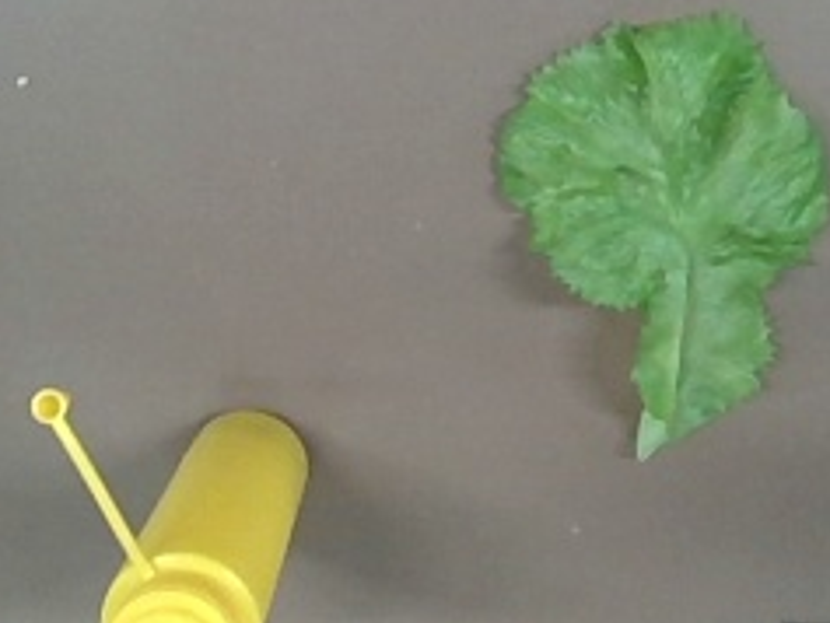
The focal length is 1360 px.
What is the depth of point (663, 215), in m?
0.512
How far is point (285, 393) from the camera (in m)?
0.533
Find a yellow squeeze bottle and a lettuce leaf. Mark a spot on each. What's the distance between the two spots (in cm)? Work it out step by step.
Yellow squeeze bottle: at (187, 596), depth ~ 38.9 cm
Lettuce leaf: at (663, 166), depth ~ 51.2 cm
Gap in the image plane ~ 19.7 cm
Depth gap = 51.2 - 38.9 = 12.3 cm
Total distance = sqrt(gap in the image plane**2 + depth gap**2) = sqrt(19.7**2 + 12.3**2) = 23.2 cm
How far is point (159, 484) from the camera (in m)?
0.537
